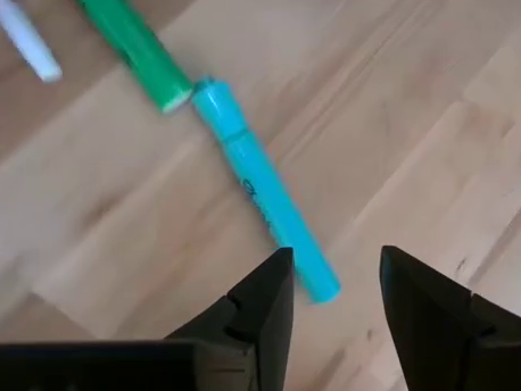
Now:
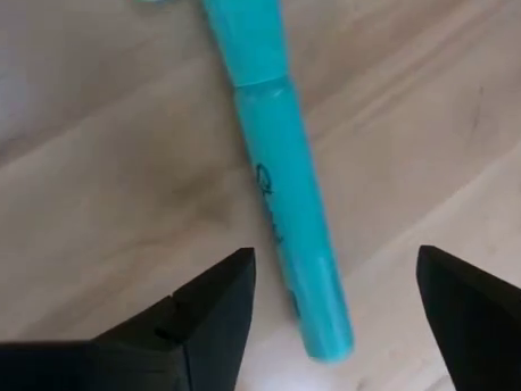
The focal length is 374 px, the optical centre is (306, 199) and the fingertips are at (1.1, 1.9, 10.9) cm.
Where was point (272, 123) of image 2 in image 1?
[243, 154]
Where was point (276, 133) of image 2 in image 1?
[248, 159]
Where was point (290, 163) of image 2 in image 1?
[260, 174]
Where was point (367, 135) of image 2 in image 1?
[312, 151]
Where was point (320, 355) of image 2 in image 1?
[319, 300]
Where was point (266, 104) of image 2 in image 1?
[239, 144]
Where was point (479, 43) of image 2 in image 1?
[370, 77]
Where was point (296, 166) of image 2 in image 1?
[264, 175]
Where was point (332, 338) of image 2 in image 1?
[326, 287]
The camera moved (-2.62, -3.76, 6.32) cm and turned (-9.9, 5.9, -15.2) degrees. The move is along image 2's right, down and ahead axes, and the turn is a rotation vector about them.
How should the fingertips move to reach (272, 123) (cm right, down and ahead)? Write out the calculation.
Match in image 1: (243, 154)
Lens distortion: small
Without the rotation = (243, 154) rotated by (9.9, -5.9, 15.2) degrees = (223, 64)
Shift in y = 64 - 123 = -59 px
Pixels from centre = 64 - 199 = -135 px
Depth = (focal length * move down - pixels from centre * move ahead) / shift = (374 * (-3.76) - (-135) * 6.32) / (-59) = (-1406.24 - (-853.2)) / (-59) = -553.04 / (-59) = 9.4 cm
Right of the camera = (x - centre x) * depth / focal length = (272 - 306) * 9.4 / 374 = -0.9 cm
Down from the camera = (y - centre y) * depth / focal length = (123 - 199) * 9.4 / 374 = -1.9 cm
Offset = (right, down, depth) - fingertips = (-0.9, -1.9, 9.4) - (1.1, 1.9, 10.9) = (-2.0, -3.8, -1.5) cm
Between the fingers? no
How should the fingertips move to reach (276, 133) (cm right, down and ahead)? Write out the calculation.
Match in image 1: (248, 159)
Lens distortion: small
Without the rotation = (248, 159) rotated by (9.9, -5.9, 15.2) degrees = (227, 71)
Shift in y = 71 - 133 = -62 px
Pixels from centre = 71 - 199 = -128 px
Depth = (focal length * move down - pixels from centre * move ahead) / shift = (374 * (-3.76) - (-128) * 6.32) / (-62) = (-1406.24 - (-808.96)) / (-62) = -597.28 / (-62) = 9.6 cm
Right of the camera = (x - centre x) * depth / focal length = (276 - 306) * 9.6 / 374 = -0.8 cm
Down from the camera = (y - centre y) * depth / focal length = (133 - 199) * 9.6 / 374 = -1.7 cm
Offset = (right, down, depth) - fingertips = (-0.8, -1.7, 9.6) - (1.1, 1.9, 10.9) = (-1.9, -3.6, -1.3) cm
Between the fingers? no
